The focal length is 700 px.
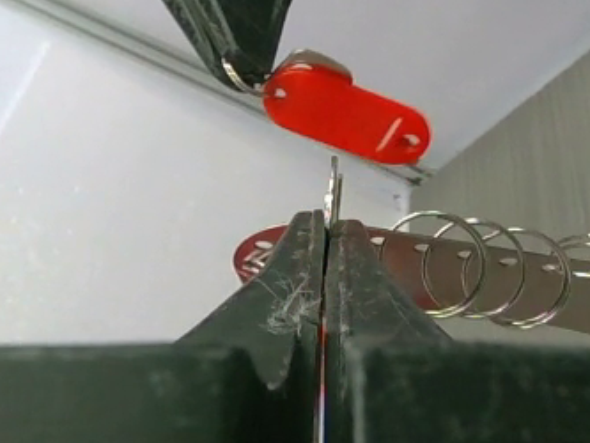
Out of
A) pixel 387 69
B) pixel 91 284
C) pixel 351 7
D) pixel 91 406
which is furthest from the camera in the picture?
pixel 387 69

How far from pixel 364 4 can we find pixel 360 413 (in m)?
0.880

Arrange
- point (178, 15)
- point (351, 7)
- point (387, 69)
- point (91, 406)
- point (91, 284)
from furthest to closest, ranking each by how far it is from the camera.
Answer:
1. point (387, 69)
2. point (351, 7)
3. point (91, 284)
4. point (178, 15)
5. point (91, 406)

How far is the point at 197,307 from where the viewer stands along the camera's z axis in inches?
34.03

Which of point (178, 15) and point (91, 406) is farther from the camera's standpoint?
point (178, 15)

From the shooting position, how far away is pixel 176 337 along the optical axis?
835 millimetres

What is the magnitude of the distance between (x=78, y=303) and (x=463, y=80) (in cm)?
57.2

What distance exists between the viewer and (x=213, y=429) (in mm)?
37

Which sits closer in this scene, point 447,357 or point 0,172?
point 447,357

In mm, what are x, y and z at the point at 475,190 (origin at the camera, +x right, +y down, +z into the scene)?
(241, -42, 915)

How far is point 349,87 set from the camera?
179 millimetres

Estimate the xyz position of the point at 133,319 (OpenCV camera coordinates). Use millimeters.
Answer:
(-184, 111, 820)

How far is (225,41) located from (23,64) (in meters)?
0.801

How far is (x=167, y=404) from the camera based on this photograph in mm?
35

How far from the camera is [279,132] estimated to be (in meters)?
1.046

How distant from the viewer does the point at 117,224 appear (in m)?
0.860

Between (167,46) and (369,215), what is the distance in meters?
0.389

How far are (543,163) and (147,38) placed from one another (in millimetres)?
562

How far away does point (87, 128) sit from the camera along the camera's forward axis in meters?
0.895

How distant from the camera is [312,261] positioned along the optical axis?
114mm

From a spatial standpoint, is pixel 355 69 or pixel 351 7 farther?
pixel 355 69

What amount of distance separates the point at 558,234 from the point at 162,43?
1.947ft

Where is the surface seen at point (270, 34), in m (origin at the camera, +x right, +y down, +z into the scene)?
(-0.007, -0.050, 0.184)
